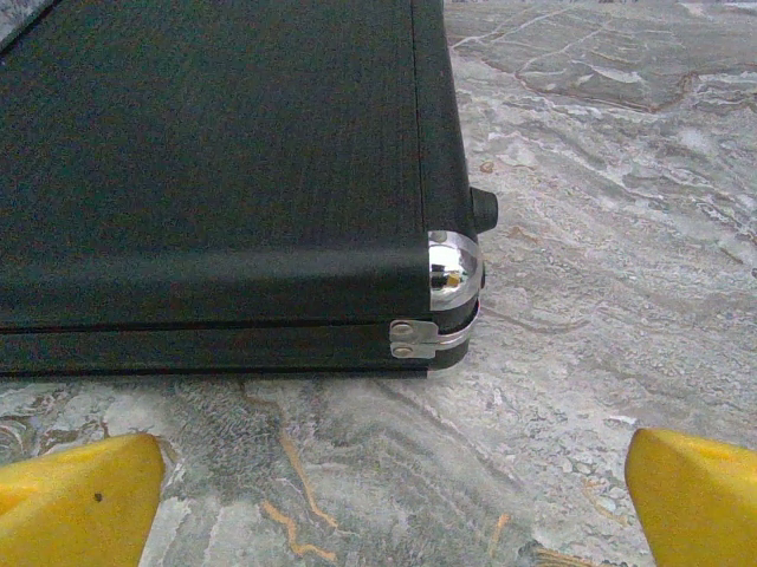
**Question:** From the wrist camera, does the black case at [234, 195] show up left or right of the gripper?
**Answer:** left

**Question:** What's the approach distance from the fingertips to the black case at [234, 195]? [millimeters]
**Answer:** 65 mm

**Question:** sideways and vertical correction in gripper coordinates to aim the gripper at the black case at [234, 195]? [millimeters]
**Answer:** left by 46 mm, then up by 36 mm

